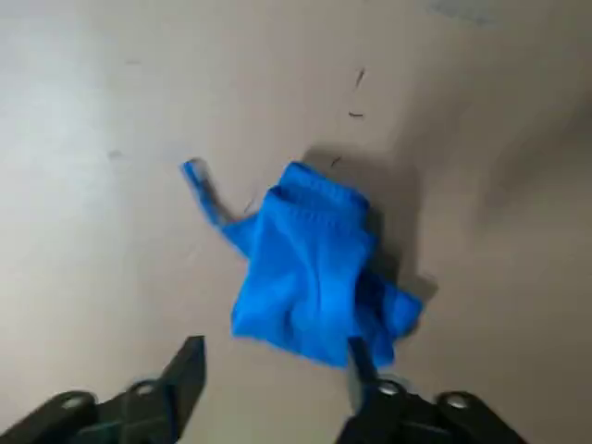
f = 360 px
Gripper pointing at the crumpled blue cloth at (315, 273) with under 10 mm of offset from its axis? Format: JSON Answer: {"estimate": false}
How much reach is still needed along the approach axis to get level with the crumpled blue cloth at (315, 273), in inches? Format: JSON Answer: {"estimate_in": 1.9}
